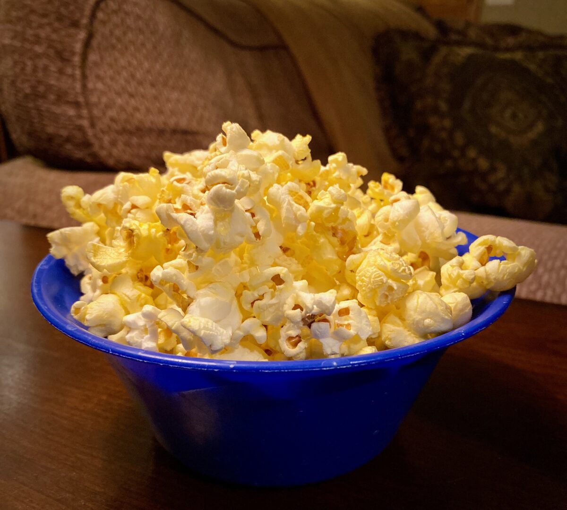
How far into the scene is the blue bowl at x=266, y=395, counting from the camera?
About 249 millimeters

